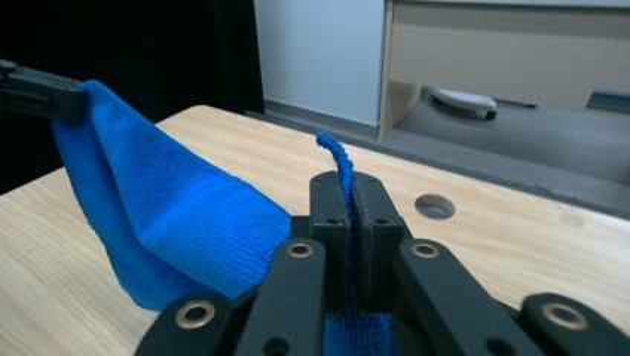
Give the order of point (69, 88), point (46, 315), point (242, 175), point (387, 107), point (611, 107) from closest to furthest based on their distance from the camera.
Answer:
point (69, 88) < point (46, 315) < point (242, 175) < point (611, 107) < point (387, 107)

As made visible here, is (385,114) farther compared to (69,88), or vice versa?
(385,114)

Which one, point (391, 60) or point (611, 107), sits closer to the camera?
point (611, 107)

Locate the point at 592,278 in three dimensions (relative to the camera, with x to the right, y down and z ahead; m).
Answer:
(0.276, 0.100, 0.318)

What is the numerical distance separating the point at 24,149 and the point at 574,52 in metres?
1.87

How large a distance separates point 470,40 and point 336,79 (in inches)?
24.83

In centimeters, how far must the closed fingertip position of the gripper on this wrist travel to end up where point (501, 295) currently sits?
28.0

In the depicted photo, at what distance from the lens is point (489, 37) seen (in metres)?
1.22

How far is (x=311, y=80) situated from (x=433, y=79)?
0.63 meters

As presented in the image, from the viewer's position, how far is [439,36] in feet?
4.30

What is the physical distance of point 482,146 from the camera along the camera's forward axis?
158.9 centimetres

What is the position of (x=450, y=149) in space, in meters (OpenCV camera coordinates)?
(0.670, -0.140, 1.580)

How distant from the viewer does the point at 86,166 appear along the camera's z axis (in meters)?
0.21

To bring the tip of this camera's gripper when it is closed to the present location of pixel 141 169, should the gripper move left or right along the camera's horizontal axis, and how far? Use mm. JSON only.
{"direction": "left", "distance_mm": 107}

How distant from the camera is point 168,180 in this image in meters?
0.18

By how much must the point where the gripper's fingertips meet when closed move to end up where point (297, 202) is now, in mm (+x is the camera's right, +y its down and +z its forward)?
(-31, 27, 320)

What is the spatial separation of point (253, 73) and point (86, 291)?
140.4 centimetres

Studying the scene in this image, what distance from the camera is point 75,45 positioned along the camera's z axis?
1059mm

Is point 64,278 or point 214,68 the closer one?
point 64,278

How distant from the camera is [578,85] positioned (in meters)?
1.14

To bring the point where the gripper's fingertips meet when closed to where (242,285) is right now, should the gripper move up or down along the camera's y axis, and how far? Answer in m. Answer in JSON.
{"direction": "down", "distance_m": 0.039}

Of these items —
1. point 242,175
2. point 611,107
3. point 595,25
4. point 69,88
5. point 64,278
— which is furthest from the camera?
point 611,107

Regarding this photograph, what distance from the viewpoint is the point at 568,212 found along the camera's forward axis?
0.39 m

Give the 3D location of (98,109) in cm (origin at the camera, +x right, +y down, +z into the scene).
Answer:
(-13.3, -4.3, 19.8)

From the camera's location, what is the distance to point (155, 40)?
127.6cm

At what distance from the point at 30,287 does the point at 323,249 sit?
0.42m

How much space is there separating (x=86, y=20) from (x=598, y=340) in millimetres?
1402
